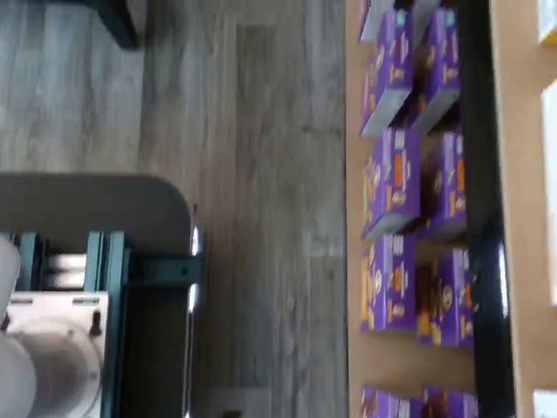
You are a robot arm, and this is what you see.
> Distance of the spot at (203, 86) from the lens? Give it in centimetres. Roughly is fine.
113 cm
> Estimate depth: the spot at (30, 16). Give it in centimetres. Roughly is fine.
115 cm
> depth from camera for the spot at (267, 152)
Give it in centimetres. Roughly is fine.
110 cm
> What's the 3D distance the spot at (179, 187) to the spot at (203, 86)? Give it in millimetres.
229 mm
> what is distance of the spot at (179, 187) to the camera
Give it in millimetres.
1075 mm
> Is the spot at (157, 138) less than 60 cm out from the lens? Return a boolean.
false
